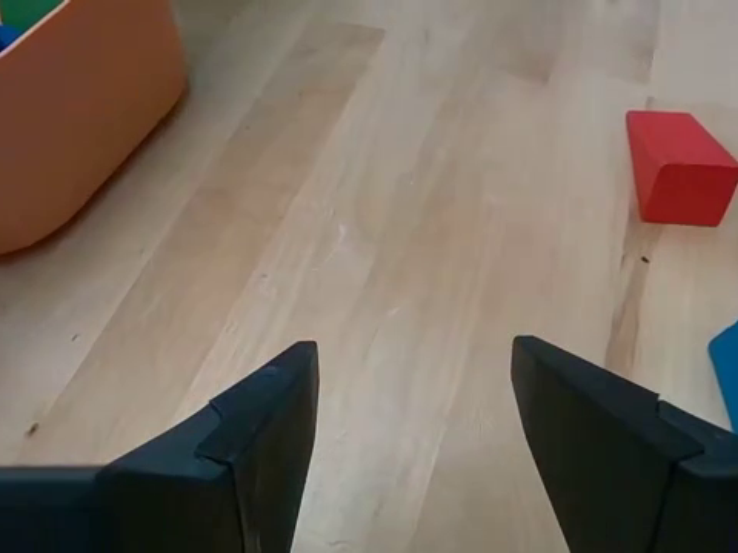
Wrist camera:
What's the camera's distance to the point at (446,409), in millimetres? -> Looks like 174 mm.
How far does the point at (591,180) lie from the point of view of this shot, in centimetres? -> Maybe 22.0 cm.
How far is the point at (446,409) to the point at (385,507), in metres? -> roughly 0.038 m
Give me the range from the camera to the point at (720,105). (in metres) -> The point at (720,105) sits about 0.236 m away.
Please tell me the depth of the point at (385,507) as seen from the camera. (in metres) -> Around 0.159 m.
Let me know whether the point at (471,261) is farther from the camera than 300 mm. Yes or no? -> no
